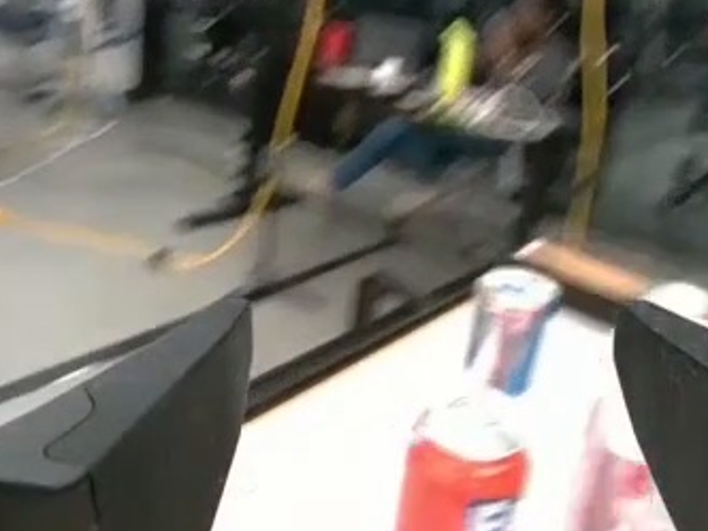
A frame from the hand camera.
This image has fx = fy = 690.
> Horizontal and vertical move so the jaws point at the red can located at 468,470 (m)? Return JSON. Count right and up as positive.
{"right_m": 0.04, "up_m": -0.17}
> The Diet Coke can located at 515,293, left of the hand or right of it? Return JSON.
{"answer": "right"}
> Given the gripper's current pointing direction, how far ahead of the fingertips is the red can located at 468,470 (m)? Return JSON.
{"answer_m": 0.16}
